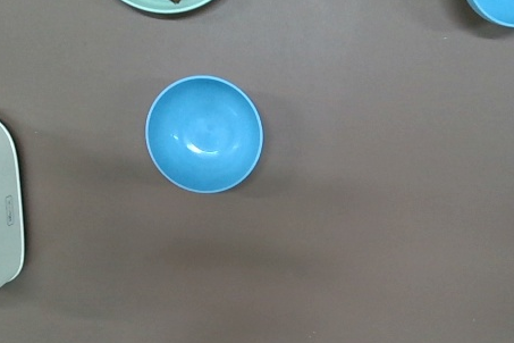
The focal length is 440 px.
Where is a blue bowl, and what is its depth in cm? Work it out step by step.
Location: (203, 123)
Edge pixels: (145, 134), (262, 134)
Size in the image = 262 - 145 = 117 px
Actual size: about 13.6 cm
Depth = focal length * actual size / size in the image = 440 * 13.6 / 117 = 51.1 cm
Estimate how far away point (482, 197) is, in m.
0.588
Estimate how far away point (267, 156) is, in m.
0.568
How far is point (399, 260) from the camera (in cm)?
61.4
